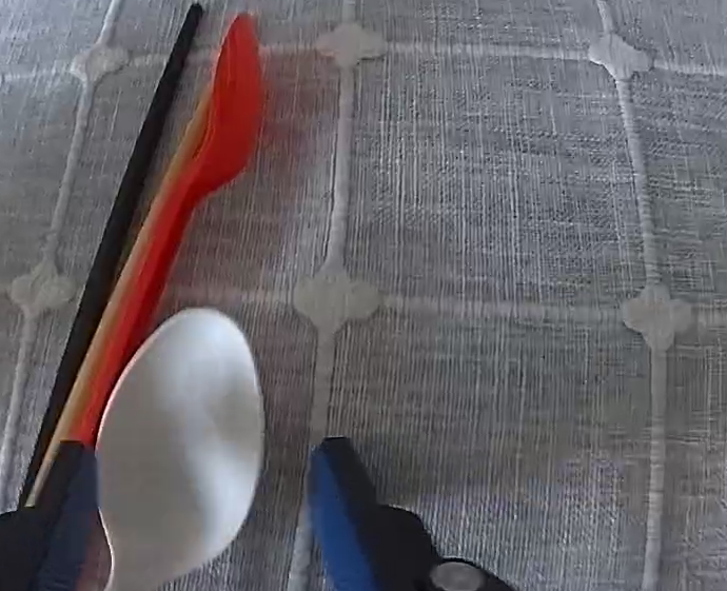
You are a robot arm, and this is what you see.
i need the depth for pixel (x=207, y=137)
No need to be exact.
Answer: It's 6 in away.
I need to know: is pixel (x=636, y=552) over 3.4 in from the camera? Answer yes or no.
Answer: yes
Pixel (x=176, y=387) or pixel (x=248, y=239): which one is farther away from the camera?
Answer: The farther one is pixel (x=248, y=239).
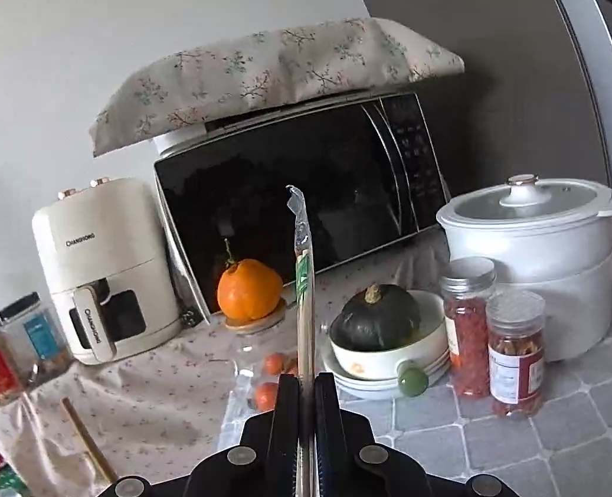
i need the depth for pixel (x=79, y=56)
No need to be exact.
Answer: It's 27 in away.
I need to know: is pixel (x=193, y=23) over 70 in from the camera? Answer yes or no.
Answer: no
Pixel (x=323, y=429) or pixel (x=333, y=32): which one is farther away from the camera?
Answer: The farther one is pixel (x=333, y=32).
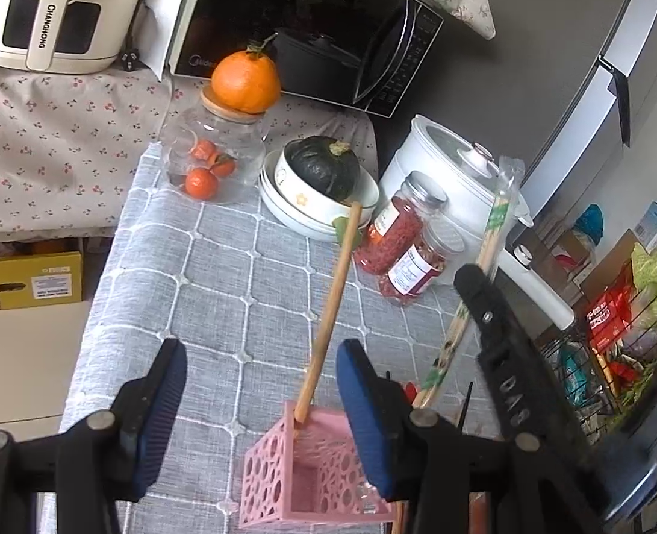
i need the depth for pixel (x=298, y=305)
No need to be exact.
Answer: It's 16 in away.
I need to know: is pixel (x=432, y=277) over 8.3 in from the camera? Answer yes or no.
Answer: yes
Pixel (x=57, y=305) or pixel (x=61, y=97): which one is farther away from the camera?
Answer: The farther one is pixel (x=57, y=305).
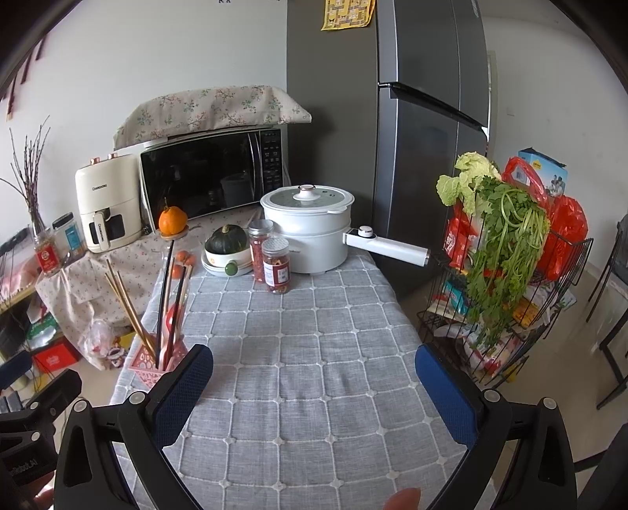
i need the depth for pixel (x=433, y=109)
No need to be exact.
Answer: It's 23 in away.
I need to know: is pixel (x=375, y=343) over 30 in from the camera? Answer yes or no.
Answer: no
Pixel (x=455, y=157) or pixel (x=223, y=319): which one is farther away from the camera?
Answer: The farther one is pixel (x=455, y=157).
